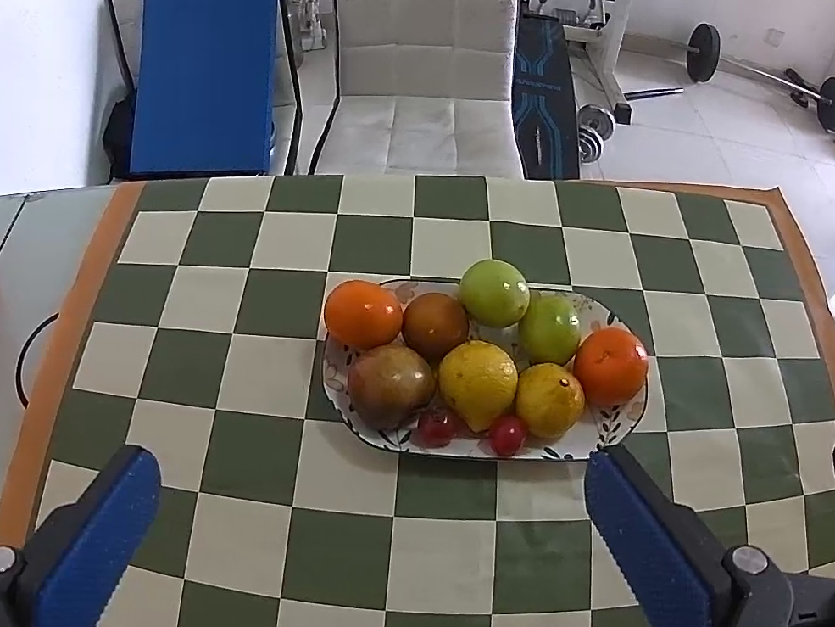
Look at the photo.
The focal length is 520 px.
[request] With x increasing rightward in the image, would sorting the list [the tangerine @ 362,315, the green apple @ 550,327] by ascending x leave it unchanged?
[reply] Yes
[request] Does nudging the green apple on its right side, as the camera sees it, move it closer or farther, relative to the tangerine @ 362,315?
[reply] Closer
